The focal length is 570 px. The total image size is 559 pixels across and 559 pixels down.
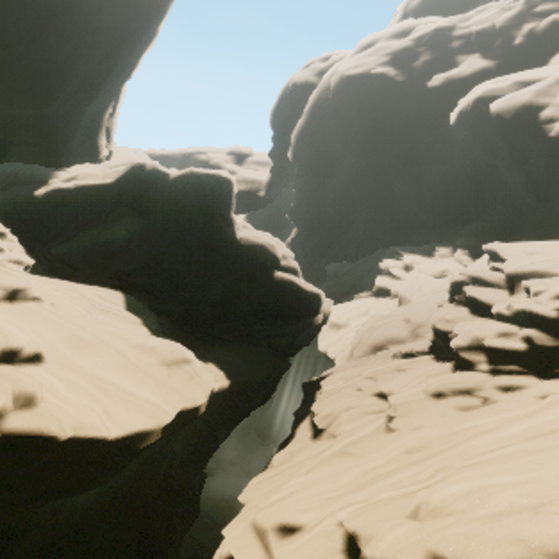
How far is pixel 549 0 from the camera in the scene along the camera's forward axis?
50797 mm

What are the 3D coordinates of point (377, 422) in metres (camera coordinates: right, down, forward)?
(2.18, 2.98, 13.27)

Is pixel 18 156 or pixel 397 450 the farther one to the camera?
pixel 18 156

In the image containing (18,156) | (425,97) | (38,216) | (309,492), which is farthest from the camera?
(425,97)

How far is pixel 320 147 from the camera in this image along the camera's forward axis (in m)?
70.6

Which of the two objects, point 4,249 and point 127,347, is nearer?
point 127,347

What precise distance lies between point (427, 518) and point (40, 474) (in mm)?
5438

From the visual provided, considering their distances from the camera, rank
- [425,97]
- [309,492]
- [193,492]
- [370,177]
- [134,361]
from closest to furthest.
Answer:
[309,492], [134,361], [193,492], [425,97], [370,177]

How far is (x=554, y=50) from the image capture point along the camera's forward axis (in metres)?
46.2

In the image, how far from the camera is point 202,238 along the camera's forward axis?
19.9 m

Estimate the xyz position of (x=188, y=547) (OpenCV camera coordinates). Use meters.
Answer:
(-3.62, 10.51, 26.12)

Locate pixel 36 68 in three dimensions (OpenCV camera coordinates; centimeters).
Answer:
(-1296, -1133, 2950)

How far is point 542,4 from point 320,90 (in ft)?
92.3

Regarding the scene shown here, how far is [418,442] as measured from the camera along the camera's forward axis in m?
11.4

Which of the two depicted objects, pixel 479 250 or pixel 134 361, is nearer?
pixel 134 361

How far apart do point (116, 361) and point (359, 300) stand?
93.5 ft

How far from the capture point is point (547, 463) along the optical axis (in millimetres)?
8797

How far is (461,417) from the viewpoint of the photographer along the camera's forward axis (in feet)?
39.7

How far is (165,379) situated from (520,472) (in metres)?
6.92

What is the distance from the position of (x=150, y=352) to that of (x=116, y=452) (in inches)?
133

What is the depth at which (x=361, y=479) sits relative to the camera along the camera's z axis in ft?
36.0

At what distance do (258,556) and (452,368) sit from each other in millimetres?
6338

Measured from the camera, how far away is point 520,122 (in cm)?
3546
